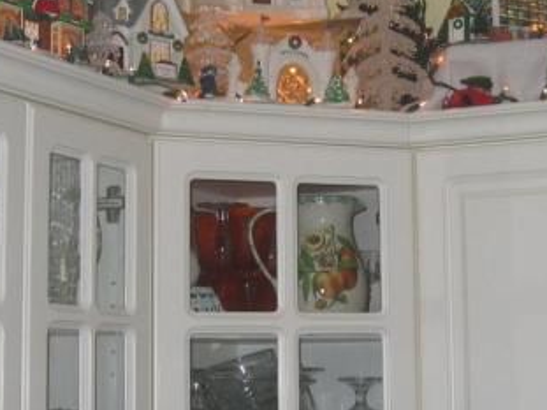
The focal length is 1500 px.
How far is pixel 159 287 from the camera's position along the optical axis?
2.59 metres

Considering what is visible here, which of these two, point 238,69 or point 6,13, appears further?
point 238,69

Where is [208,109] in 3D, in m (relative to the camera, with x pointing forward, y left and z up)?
(2.63, 0.11, 0.17)

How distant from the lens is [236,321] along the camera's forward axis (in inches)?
103

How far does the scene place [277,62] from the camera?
2828mm

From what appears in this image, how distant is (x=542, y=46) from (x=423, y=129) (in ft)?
1.27

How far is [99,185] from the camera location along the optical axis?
246 centimetres

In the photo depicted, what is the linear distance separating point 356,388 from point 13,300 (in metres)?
0.76

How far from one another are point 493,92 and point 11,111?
114cm

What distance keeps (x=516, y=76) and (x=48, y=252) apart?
115 cm

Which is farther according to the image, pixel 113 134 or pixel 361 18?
pixel 361 18

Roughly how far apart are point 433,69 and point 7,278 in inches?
48.2

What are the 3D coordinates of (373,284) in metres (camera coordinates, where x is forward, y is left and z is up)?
(2.75, -0.18, -0.15)

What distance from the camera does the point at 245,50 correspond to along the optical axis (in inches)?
116

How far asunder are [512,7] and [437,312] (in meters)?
0.71

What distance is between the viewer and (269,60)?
283cm

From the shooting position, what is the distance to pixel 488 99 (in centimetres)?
282

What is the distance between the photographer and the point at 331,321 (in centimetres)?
267

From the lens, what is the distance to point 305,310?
2.68 metres

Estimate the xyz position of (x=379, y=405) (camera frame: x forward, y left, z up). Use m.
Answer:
(2.72, -0.19, -0.36)
